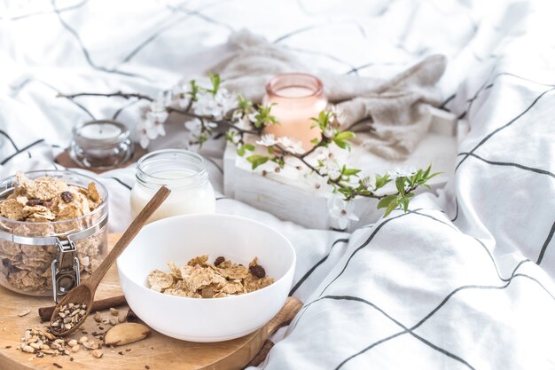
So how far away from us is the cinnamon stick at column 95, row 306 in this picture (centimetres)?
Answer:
105.4 centimetres
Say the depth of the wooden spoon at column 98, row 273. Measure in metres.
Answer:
1.043 metres
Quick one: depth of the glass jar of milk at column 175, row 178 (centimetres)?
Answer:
112.3 centimetres
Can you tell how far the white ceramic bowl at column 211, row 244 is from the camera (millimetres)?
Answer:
1113 millimetres
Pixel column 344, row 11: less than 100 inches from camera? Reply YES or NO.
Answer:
YES
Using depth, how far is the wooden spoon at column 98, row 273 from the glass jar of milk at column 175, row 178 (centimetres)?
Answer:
12.6 centimetres
